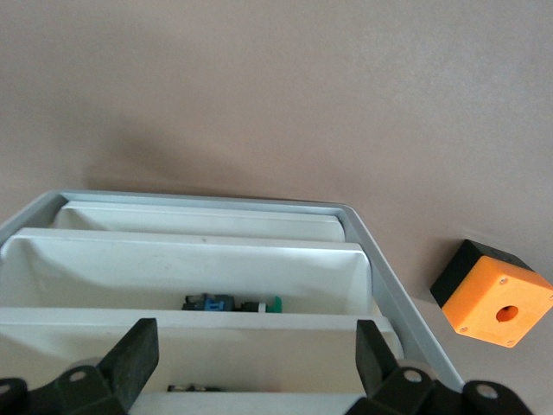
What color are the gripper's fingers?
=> The gripper's fingers are black.
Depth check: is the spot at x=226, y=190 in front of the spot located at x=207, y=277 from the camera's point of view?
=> no
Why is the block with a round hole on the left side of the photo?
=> It's on the right side, not the left.
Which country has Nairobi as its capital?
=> Kenya
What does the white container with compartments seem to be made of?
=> It seems to be made of plastic.
